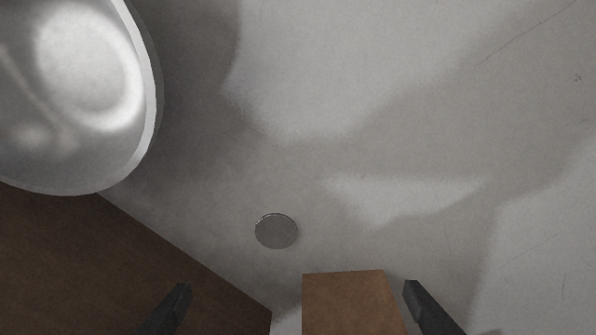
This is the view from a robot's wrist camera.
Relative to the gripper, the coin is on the left.
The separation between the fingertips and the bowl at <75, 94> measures 128 millimetres.
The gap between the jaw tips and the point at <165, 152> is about 90 millimetres.
